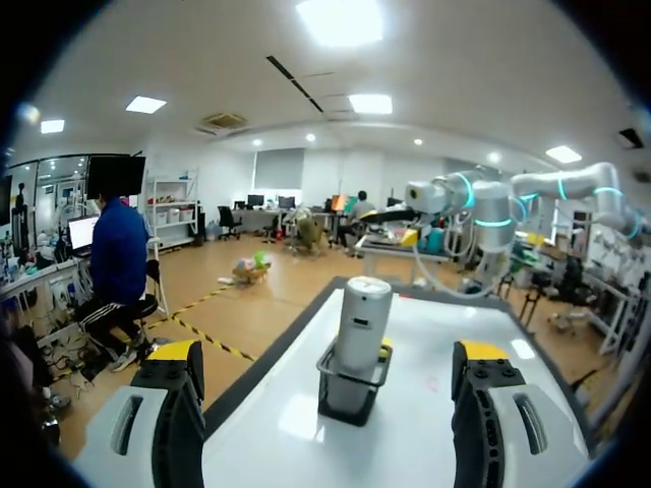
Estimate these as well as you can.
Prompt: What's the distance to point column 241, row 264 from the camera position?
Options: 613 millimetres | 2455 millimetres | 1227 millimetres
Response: 2455 millimetres

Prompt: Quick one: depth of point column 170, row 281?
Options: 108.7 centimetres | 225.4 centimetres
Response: 225.4 centimetres

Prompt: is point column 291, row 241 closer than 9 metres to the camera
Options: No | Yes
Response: Yes

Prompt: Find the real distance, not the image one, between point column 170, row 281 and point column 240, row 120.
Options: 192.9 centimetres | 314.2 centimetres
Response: 314.2 centimetres

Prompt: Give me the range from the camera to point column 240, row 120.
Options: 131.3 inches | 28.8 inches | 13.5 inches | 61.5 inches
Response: 131.3 inches

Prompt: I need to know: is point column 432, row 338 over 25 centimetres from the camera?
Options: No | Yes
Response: Yes

